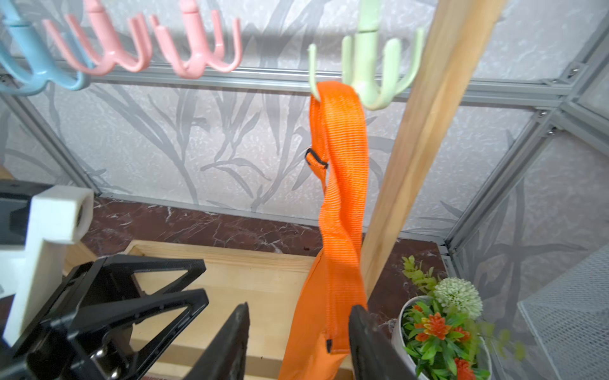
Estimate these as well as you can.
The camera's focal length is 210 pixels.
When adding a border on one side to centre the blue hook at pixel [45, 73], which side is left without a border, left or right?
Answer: right
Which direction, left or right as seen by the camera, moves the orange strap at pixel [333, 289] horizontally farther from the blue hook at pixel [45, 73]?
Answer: right
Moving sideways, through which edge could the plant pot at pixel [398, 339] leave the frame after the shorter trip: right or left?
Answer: right
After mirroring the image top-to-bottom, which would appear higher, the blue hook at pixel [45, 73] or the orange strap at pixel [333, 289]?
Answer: the orange strap
